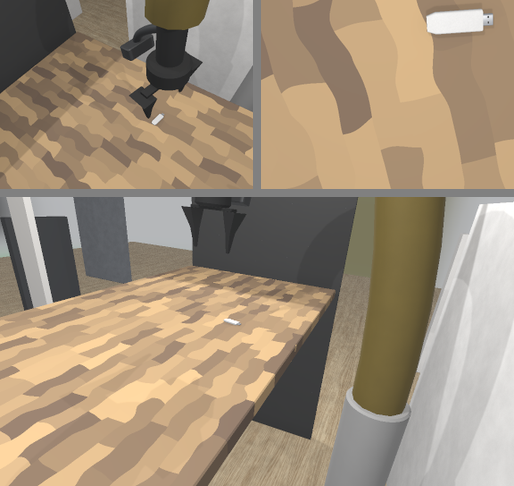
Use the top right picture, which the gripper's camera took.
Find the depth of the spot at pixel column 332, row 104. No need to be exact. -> 0.27 metres
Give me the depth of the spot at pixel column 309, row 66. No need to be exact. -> 0.26 metres
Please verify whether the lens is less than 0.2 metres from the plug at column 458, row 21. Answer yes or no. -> no
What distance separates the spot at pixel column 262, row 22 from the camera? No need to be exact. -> 0.26 metres
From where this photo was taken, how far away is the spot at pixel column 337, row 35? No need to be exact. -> 0.26 metres
